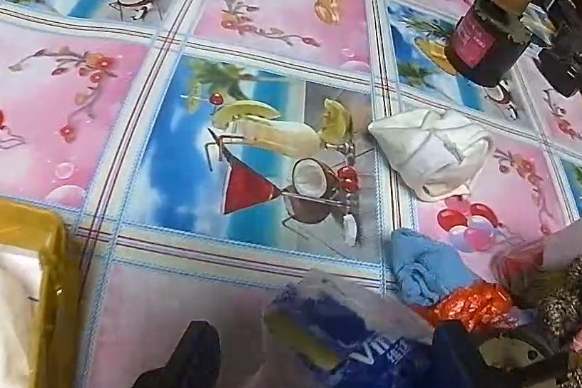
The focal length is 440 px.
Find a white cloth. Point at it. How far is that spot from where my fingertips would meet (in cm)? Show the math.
Where the fingertips would meet: at (324, 330), depth ≈ 13.1 cm
White cloth: at (431, 147), depth ≈ 21.2 cm
Ahead = object depth - fingertip depth = 21.2 - 13.1 = 8.1 cm
Right of the fingertips ≈ 5.3 cm
Down from the fingertips ≈ -6.8 cm
Straight-line distance = √(ahead² + right² + down²) = √(8.1² + 5.3² + (-6.8)²) = 11.8 cm
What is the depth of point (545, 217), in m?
0.276
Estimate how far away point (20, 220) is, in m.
0.137
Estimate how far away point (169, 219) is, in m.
0.195
